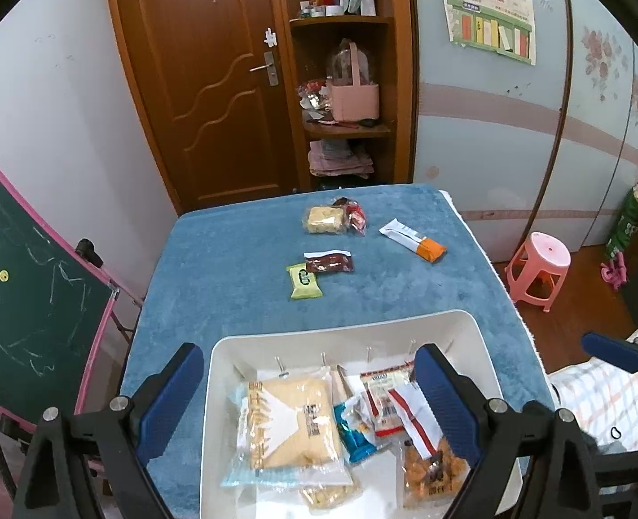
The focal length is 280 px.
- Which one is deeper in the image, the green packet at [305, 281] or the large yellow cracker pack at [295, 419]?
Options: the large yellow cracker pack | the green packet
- the green packet
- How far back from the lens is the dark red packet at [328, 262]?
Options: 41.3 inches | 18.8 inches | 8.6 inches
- 18.8 inches
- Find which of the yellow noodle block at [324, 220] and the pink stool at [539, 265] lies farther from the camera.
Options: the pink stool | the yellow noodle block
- the pink stool
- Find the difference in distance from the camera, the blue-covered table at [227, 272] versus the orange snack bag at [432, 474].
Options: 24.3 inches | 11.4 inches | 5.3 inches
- 11.4 inches
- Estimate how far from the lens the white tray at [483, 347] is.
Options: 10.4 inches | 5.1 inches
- 10.4 inches
